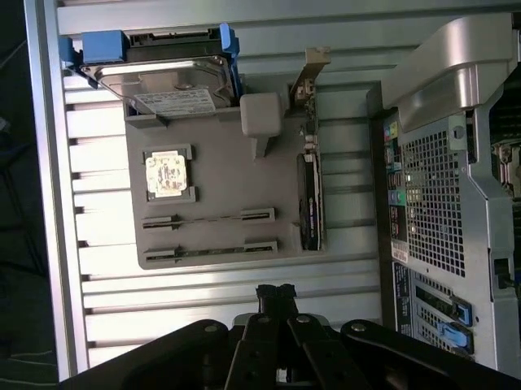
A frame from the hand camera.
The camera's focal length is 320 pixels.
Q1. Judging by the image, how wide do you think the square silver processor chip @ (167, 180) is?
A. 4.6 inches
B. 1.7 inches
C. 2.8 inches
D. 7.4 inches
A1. B

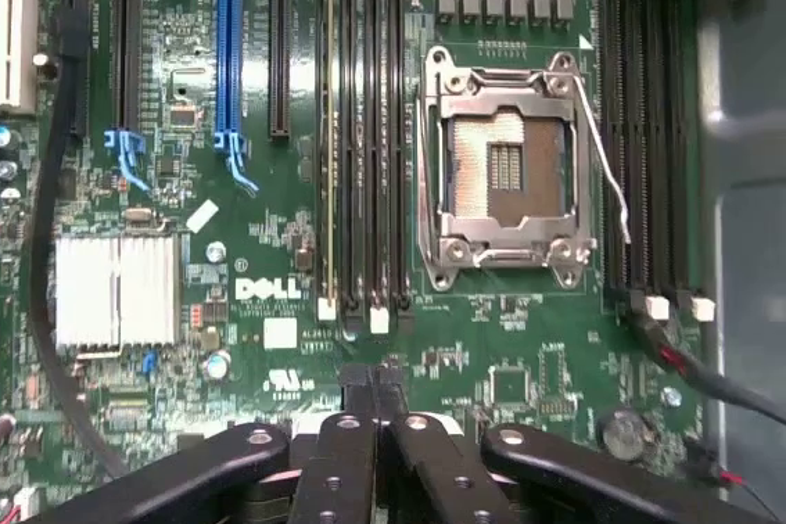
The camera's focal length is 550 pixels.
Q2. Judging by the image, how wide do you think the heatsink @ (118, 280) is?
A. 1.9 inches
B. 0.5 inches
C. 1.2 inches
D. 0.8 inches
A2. A

